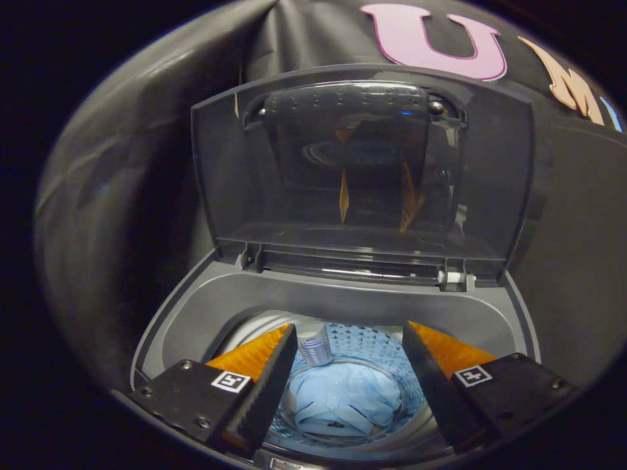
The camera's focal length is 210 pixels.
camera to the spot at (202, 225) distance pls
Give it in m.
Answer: 0.35 meters from the camera.
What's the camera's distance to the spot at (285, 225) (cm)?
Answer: It's about 23 centimeters away.
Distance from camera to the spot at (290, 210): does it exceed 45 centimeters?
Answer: no
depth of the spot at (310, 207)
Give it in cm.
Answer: It's roughly 20 centimeters from the lens.
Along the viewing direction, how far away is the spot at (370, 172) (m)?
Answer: Its depth is about 0.16 meters.
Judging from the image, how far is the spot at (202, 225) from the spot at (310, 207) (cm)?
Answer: Estimated: 25 centimeters.
